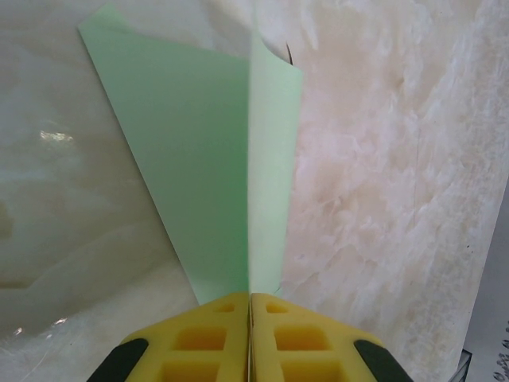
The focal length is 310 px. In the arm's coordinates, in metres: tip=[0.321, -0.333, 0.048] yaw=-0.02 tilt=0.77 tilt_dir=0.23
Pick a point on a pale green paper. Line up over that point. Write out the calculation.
Pale green paper: at (215, 159)
Going straight down, the gripper lands at: (193, 268)
Error right in the image: about 0.010 m
Error up in the image: about 0.040 m
Image right, in the arm's axes = (cos(yaw), sin(yaw)) = (cos(-0.02), sin(-0.02)) = (1.000, -0.020)
Image up, in the arm's axes = (-sin(yaw), cos(yaw)) = (0.020, 1.000)
Move = error right * image right + error up * image up = 0.010 * (1.000, -0.020) + 0.040 * (0.020, 1.000) = (0.011, 0.040) m
Goal = tip + move = (0.321, -0.333) + (0.011, 0.040) = (0.332, -0.293) m
Length of the move = sqrt(0.011^2 + 0.040^2) = 0.041 m
Lined up already (within 0.02 m)? 0.041 >= 0.02, so no
